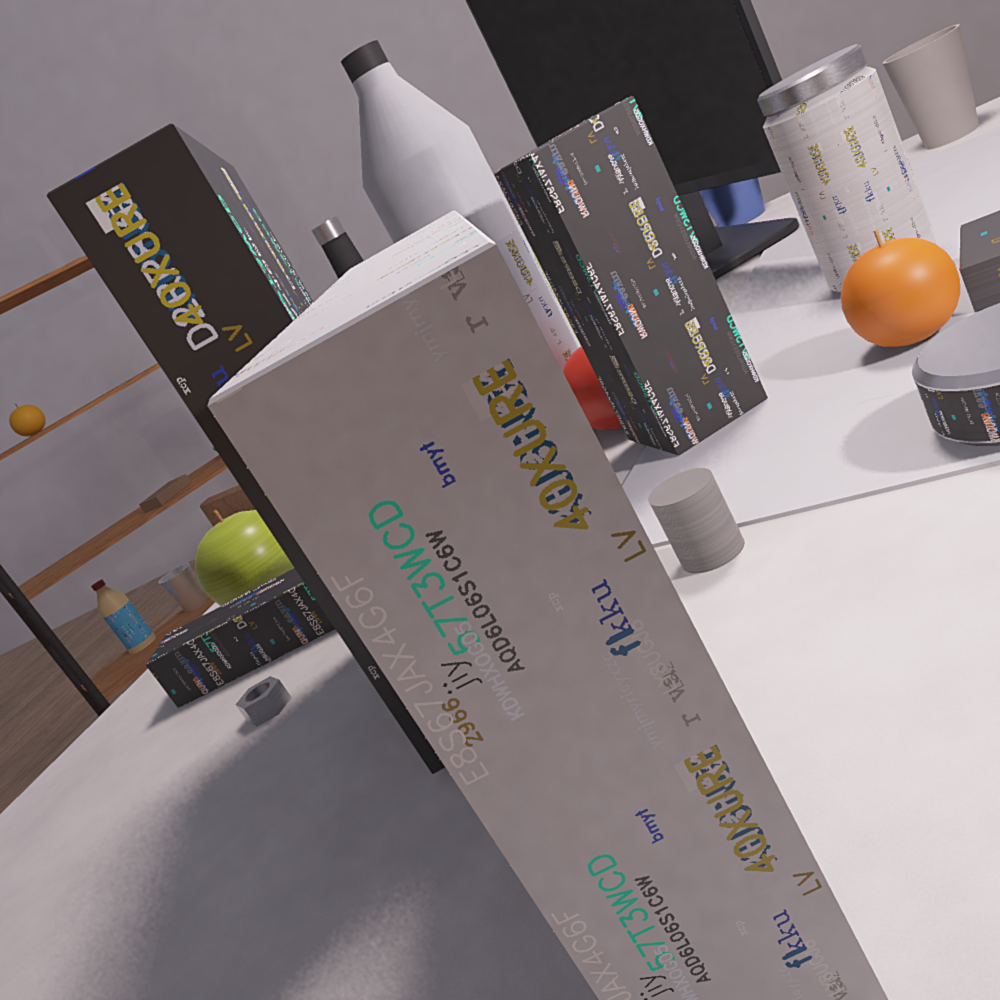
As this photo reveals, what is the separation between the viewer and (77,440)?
13.177ft

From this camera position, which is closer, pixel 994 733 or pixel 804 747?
pixel 994 733

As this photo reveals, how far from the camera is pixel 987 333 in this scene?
1.372ft

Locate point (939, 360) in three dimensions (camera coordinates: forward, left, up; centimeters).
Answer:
(41.9, -19.5, 6.2)

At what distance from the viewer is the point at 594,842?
0.635 ft

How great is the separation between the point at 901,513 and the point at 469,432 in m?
0.29

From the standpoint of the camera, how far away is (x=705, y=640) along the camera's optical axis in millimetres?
388

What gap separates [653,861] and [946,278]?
42.7 centimetres

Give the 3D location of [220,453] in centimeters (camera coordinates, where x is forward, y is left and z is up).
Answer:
(35.2, 10.4, 1.7)

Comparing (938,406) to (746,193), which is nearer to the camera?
(938,406)

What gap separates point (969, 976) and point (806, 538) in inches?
8.87

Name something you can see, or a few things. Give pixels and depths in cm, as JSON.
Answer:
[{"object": "box", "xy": [633, 280], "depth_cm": 54.2}, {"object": "jar", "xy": [843, 160], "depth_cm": 62.5}]

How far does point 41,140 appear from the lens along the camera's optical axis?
3.55 metres

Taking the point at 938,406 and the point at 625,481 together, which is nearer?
the point at 938,406

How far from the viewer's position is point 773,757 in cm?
30.8

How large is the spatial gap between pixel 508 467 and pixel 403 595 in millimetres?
31

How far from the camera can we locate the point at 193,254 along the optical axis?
0.33 m

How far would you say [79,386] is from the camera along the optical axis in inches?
154.38
